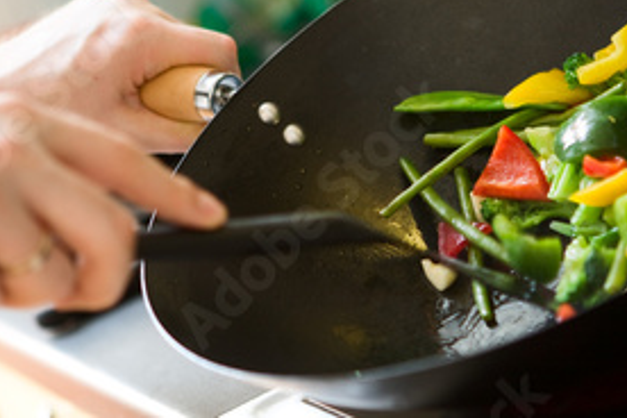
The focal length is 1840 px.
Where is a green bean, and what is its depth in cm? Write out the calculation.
Position in the image: (460, 157)
Opposite edges: (382, 212), (541, 110)
Apparent size = √((541 − 382)² + (212 − 110)²) = 189 px
True size ≈ 9.2 cm
Depth = focal length × true size ÷ apparent size = 1840 × 9.2 ÷ 189 = 89.6 cm
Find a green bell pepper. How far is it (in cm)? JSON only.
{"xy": [603, 128], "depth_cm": 82.9}
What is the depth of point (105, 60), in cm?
95.2
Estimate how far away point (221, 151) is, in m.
0.888
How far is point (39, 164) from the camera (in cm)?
65.1
